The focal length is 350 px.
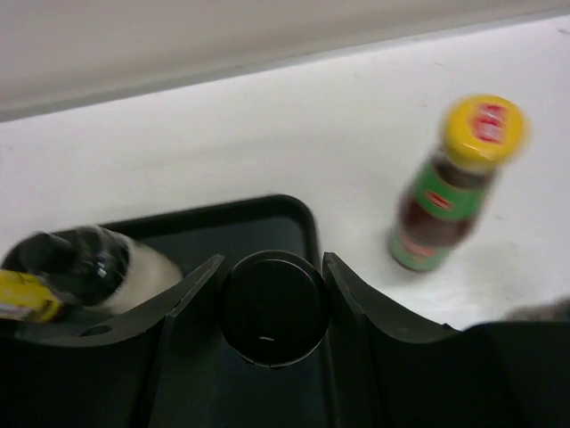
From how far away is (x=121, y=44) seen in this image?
41.9 cm

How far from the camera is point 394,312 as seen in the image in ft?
0.27

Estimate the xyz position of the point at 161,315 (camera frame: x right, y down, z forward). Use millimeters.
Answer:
(-30, 24, 84)

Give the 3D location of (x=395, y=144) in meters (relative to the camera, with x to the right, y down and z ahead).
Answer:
(0.113, -0.075, 0.361)

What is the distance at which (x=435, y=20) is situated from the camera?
0.41 meters

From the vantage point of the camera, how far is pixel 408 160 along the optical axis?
1.155ft

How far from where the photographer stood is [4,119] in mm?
492

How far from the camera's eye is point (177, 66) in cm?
45.8

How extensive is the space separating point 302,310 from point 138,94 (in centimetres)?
43.6

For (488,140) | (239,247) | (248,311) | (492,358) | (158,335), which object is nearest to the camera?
(492,358)

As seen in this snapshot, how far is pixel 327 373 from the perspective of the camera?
0.941ft

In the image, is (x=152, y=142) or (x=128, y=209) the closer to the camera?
(x=128, y=209)

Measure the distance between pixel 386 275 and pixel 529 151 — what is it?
0.607 ft

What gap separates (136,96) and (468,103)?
423mm

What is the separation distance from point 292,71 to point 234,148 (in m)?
0.12

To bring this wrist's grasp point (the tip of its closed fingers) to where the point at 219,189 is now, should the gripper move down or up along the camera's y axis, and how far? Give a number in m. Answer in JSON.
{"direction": "up", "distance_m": 0.049}

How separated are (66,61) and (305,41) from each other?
0.30 metres

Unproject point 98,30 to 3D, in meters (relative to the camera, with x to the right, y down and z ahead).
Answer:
(-0.217, -0.214, 0.398)

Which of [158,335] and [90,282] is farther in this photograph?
[90,282]

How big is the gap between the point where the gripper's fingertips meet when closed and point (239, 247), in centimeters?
20.6

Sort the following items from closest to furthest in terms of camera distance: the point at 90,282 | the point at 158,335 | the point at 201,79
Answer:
the point at 158,335 → the point at 90,282 → the point at 201,79

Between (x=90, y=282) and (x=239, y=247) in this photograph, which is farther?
(x=239, y=247)

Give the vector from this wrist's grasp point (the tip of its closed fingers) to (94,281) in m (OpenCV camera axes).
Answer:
(-0.130, 0.026, 0.096)

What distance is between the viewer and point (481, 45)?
386 millimetres

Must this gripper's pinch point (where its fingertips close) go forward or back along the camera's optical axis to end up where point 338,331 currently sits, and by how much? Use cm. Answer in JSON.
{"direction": "back", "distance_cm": 4.2}

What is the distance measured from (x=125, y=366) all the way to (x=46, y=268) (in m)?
0.21

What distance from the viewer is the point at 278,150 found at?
1.261 feet
